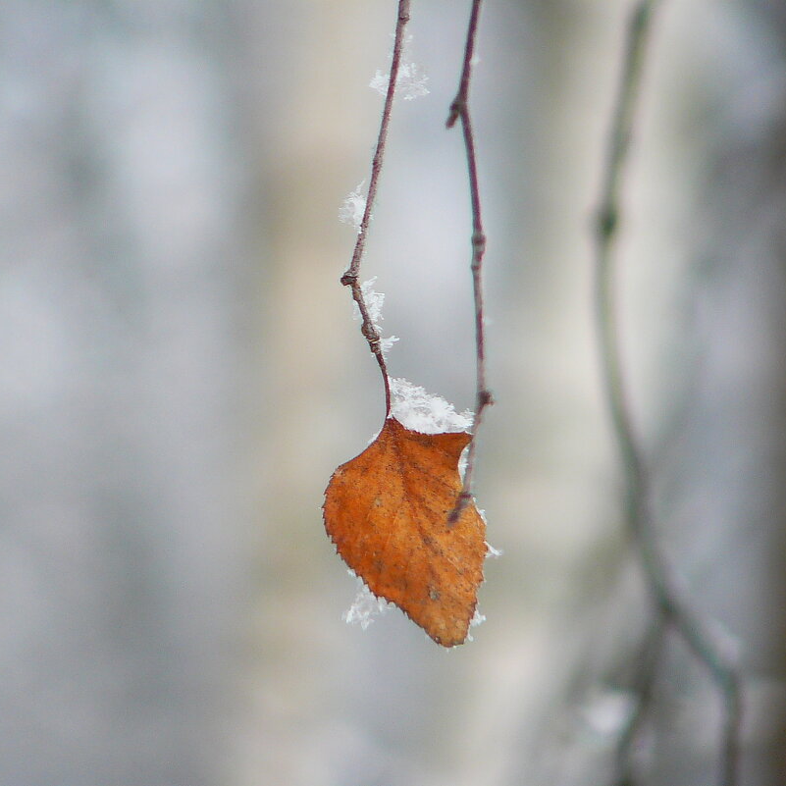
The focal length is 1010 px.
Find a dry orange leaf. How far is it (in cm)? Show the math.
Pixel: (410, 528)
Endpoints: (379, 434), (454, 644)
Size in the image = sqrt((454 - 379)^2 + (644 - 434)^2) = 223 px
Physical size ≈ 4.0 cm
Distance = focal length * physical size / size in the image = 1010 * 4.0 / 223 = 18.1 cm
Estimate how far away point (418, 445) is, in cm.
18.5
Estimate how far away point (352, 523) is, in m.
0.183
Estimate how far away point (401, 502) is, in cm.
18.3
